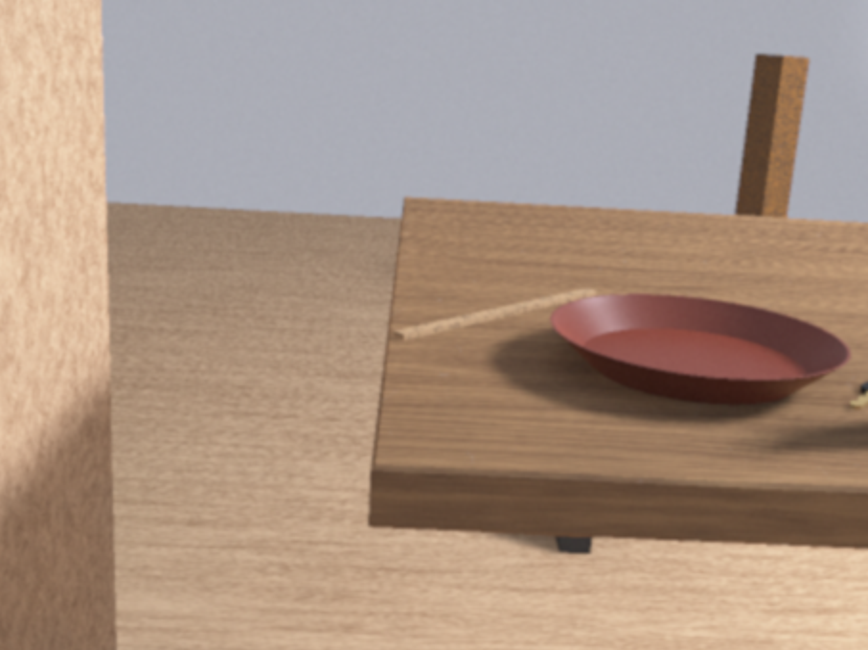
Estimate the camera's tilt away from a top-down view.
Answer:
74 degrees
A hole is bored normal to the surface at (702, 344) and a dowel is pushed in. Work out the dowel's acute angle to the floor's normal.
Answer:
0 degrees
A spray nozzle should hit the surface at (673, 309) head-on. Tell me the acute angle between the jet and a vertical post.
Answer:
43 degrees
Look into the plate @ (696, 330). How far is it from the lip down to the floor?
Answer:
18 millimeters
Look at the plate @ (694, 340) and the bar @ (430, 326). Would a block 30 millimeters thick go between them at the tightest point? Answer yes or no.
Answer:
yes
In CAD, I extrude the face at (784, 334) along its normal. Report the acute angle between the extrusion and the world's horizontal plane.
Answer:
48 degrees
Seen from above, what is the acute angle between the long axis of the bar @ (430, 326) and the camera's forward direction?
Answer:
44 degrees
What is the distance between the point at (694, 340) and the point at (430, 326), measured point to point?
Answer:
164 millimeters
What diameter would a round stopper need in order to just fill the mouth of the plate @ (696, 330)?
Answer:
166 millimeters
